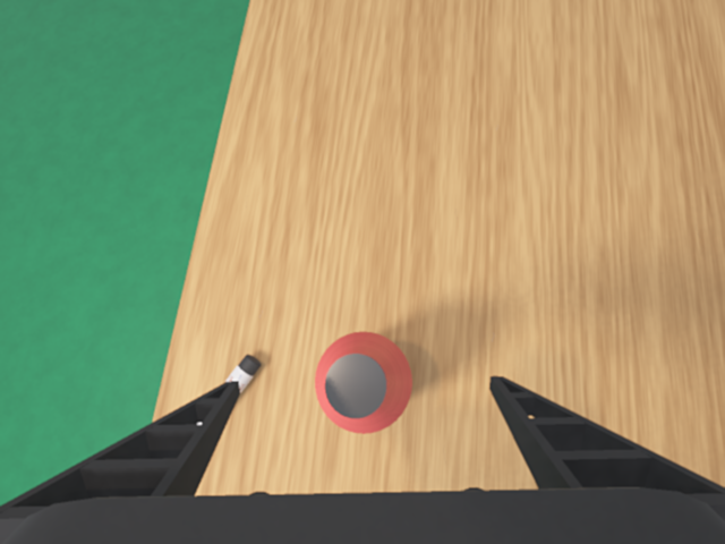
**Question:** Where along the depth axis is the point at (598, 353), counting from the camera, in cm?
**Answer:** Depth: 29.4 centimetres.

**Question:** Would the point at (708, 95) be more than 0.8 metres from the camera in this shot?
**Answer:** No

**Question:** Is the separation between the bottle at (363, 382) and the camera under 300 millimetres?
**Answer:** Yes

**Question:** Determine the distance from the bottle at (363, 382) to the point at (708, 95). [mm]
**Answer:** Somewhere around 436 millimetres.

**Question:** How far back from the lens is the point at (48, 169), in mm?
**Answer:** That's 1160 millimetres.

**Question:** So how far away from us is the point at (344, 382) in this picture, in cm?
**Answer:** Roughly 17.1 centimetres.

